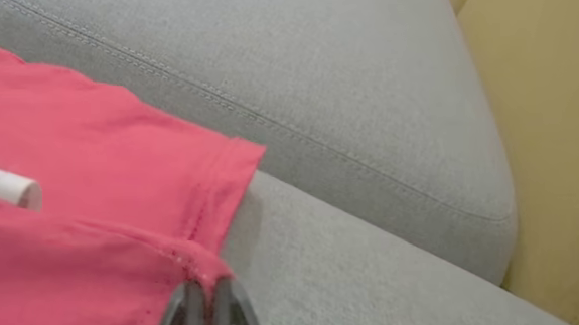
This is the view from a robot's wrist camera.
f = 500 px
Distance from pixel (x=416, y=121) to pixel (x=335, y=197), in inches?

4.6 inches

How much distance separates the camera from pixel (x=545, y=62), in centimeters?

68.8 centimeters

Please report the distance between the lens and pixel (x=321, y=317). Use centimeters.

18.6 centimeters

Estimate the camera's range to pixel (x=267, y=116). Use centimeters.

41.6 centimeters

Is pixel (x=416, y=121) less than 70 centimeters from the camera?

Yes

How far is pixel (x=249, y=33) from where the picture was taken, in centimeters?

46.8 centimeters

